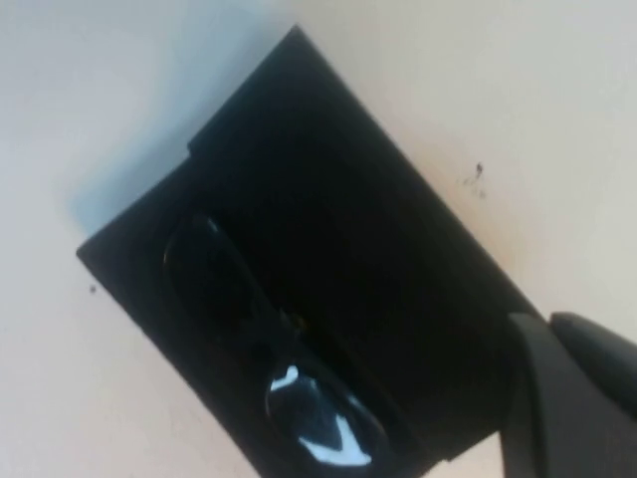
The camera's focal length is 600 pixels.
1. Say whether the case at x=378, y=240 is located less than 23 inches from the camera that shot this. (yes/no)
Yes.
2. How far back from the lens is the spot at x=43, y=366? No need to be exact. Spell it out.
Eleven inches.
